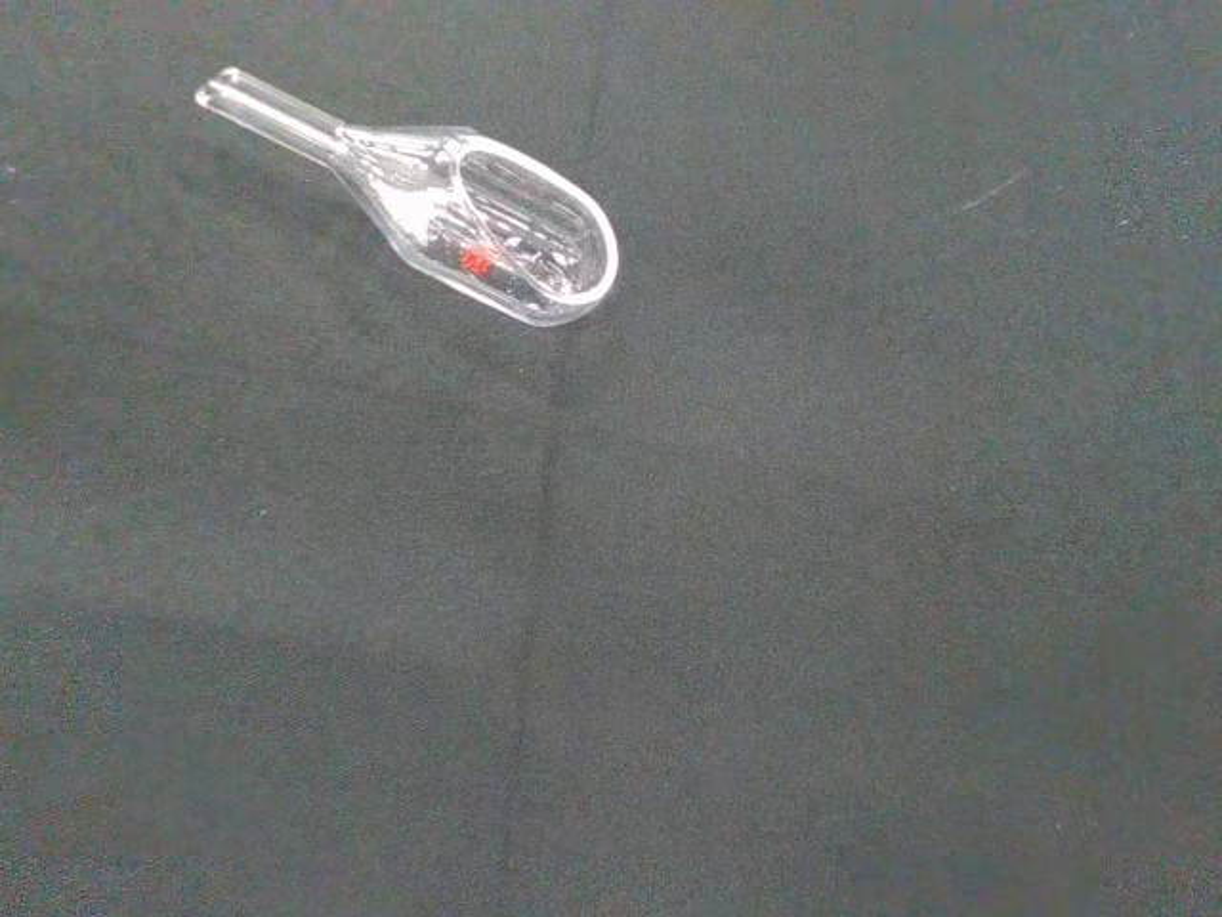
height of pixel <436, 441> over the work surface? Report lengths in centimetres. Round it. 0 centimetres
